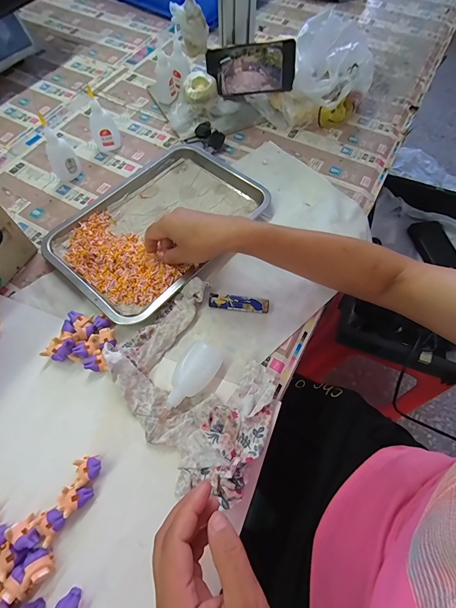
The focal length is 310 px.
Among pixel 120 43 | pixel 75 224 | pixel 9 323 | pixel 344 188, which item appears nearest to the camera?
pixel 9 323

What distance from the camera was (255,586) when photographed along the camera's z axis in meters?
0.208

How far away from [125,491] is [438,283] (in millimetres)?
386

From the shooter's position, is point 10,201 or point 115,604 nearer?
point 115,604

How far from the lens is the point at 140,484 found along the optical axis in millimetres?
328

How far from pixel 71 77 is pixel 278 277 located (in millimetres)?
644

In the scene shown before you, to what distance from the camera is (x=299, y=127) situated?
0.590 metres

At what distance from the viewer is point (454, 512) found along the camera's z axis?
0.218 metres

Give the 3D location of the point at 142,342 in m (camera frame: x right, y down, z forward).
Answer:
(-0.107, 0.048, 0.390)

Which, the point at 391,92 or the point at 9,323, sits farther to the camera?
the point at 391,92

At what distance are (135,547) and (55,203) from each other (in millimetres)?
490

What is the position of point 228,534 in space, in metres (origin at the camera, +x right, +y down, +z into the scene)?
(0.000, 0.165, 0.223)

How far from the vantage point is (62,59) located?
0.693m

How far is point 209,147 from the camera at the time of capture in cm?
55.2

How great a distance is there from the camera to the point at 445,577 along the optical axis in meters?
0.201

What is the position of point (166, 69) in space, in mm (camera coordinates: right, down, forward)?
(-114, -430, 568)

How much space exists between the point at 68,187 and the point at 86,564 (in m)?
0.518

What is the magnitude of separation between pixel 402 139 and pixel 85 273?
606mm

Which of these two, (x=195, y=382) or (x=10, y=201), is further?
(x=10, y=201)

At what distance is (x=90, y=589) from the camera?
289 millimetres

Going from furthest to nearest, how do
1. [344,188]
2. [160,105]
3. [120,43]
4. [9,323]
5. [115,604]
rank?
1. [120,43]
2. [160,105]
3. [344,188]
4. [9,323]
5. [115,604]

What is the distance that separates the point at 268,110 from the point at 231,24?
0.501 ft

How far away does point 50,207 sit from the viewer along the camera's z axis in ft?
1.660
